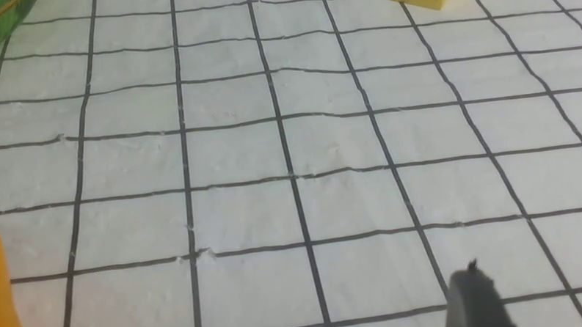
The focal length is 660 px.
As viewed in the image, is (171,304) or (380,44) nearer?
(171,304)

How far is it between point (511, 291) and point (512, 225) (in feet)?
0.123

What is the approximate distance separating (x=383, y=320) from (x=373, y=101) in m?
0.139

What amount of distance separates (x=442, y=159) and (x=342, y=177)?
53 millimetres

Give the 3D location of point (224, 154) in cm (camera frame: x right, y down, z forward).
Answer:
(-3.3, -0.5, 33.2)

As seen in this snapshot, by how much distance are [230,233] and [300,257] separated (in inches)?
1.31

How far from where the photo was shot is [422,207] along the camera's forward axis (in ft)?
1.029

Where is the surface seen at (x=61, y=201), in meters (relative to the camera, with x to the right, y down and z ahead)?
(-0.106, 0.018, 0.304)

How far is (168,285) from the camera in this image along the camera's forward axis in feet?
0.904

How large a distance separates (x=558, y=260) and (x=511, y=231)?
2.3 cm

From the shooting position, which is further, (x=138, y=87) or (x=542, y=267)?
(x=138, y=87)

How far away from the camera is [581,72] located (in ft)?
1.293

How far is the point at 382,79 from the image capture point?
0.382m

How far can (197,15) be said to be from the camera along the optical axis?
42.1cm

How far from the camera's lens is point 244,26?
41.4cm

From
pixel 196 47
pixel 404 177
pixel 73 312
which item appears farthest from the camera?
pixel 196 47

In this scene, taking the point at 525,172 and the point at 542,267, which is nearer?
the point at 542,267

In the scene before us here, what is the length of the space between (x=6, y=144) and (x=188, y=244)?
114mm

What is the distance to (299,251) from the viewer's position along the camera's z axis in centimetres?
29.2

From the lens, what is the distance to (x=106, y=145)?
1.091 ft

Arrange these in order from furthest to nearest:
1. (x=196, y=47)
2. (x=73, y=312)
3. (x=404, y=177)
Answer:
(x=196, y=47), (x=404, y=177), (x=73, y=312)

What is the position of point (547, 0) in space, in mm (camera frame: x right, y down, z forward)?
(172, -110, 452)

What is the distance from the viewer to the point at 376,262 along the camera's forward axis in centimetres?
29.0
